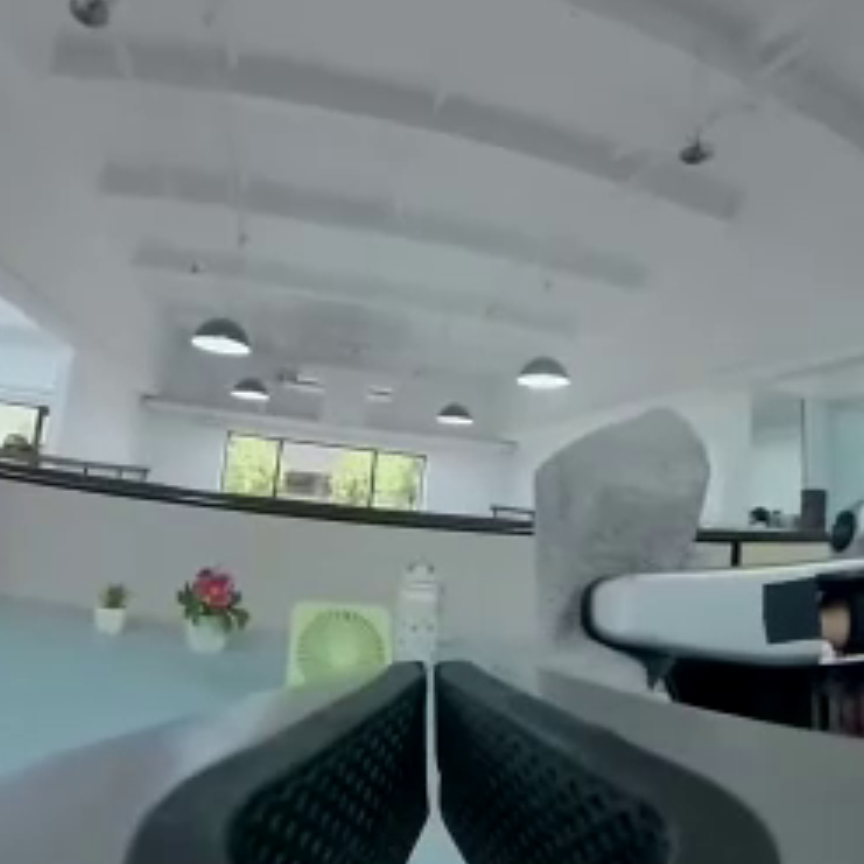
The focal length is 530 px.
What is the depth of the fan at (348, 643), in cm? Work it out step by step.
Actual size ≈ 13.4 cm
Opposite edges: (288, 643), (393, 643)
Size in the image = 393 - 288 = 105 px
Distance = focal length * actual size / size in the image = 530 * 13.4 / 105 = 67.6 cm
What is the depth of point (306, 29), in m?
2.842
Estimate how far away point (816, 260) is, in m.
3.665
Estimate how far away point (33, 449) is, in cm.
447.7
